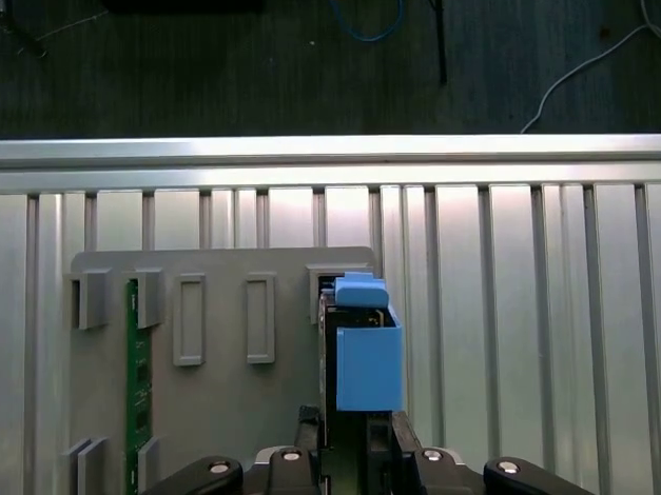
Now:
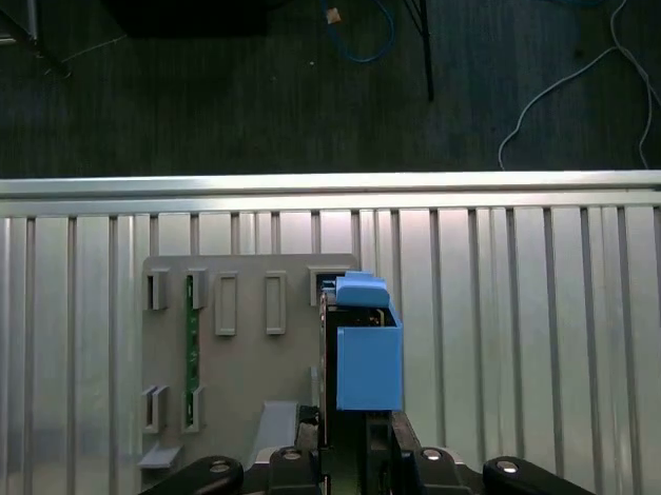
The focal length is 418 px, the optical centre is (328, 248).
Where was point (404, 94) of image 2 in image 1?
[414, 77]
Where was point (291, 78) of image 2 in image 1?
[289, 59]
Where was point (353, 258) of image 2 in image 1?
[371, 253]
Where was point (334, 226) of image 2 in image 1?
[345, 210]
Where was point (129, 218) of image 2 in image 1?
[55, 197]
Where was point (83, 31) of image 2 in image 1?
[60, 6]
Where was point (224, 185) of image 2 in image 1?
[189, 152]
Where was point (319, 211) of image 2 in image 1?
[325, 187]
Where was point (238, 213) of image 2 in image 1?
[210, 190]
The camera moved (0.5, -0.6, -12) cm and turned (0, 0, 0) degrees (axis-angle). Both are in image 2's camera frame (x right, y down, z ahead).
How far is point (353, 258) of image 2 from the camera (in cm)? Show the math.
In image 1: (371, 253)
Lens distortion: small
Without the rotation = (371, 253) rotated by (0, 0, 0) degrees = (371, 253)
Parallax in x = 371 - 353 = 18 px
Pixels from centre = 371 - 328 = 43 px
Depth = (focal length * move right - pixels from centre * move ahead) / parallax = (418 * 0.5 - 43 * (-12)) / 18 = (209 - (-516)) / 18 = 725 / 18 = 40.3 cm
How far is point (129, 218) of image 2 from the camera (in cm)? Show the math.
In image 1: (55, 197)
Lens distortion: small
Without the rotation = (55, 197) rotated by (0, 0, 0) degrees = (55, 197)
Parallax in x = 55 - 129 = -74 px
Pixels from centre = 55 - 328 = -273 px
Depth = (focal length * move right - pixels from centre * move ahead) / parallax = (418 * 0.5 - (-273) * (-12)) / (-74) = (209 - 3276) / (-74) = -3067 / (-74) = 41.4 cm
